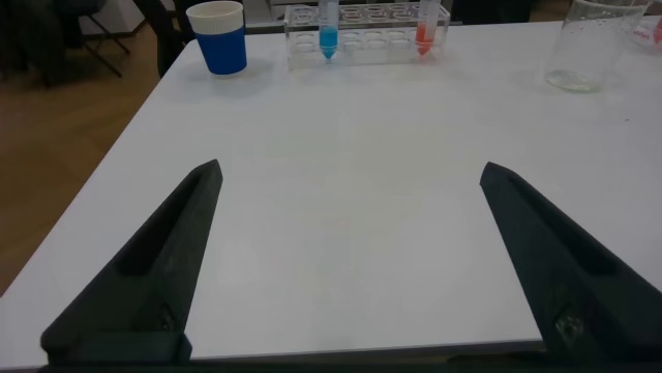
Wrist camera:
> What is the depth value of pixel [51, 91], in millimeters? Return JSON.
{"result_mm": 2084}
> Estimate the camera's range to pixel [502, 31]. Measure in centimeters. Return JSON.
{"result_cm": 60.1}
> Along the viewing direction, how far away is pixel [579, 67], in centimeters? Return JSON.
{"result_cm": 41.9}
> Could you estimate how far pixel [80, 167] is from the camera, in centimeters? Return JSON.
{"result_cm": 152.8}
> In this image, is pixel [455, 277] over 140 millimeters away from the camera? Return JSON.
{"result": true}
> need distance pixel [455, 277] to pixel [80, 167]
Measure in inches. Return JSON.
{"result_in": 70.0}
